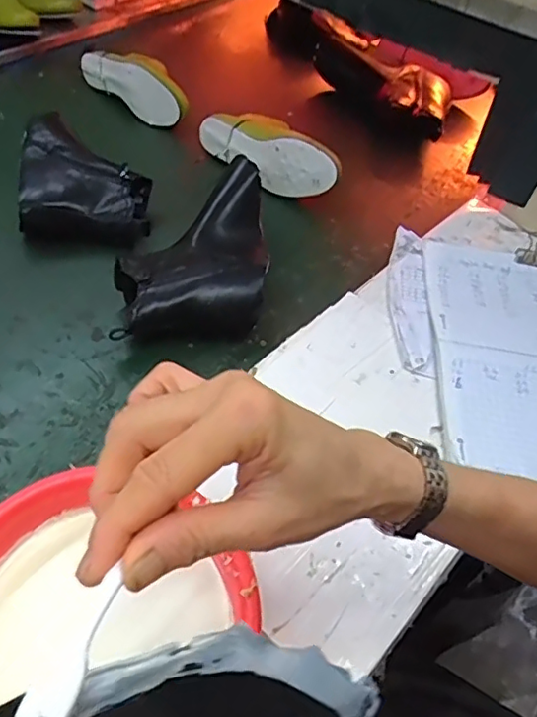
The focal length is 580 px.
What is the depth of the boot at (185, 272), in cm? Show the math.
Opposite edges: (237, 156), (237, 336)
Physical span ≈ 20.0 cm
Apparent span = 336 - 156 = 180 px
Distance from the camera = focal length · physical span / apparent span = 580 · 20.0 / 180 = 64.4 cm
